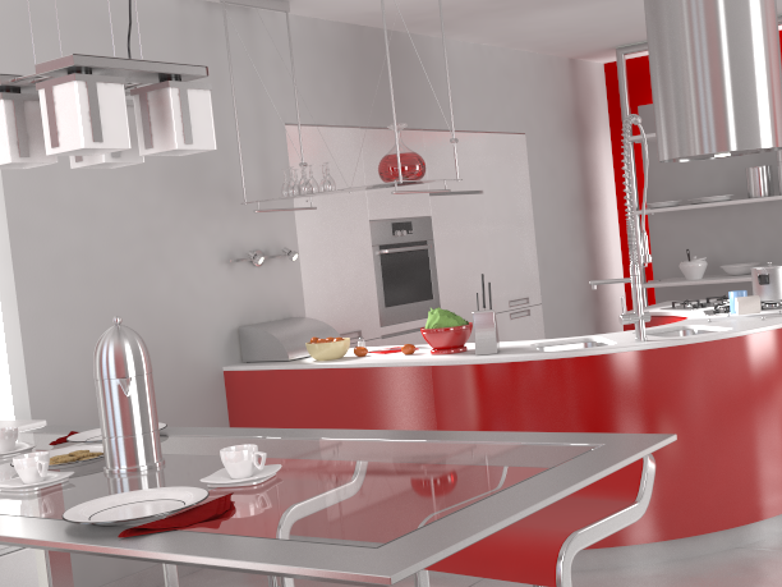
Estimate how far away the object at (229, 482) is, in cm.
189.7
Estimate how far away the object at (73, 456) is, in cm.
226.7
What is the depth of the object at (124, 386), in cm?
213.7
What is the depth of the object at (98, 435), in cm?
252.8
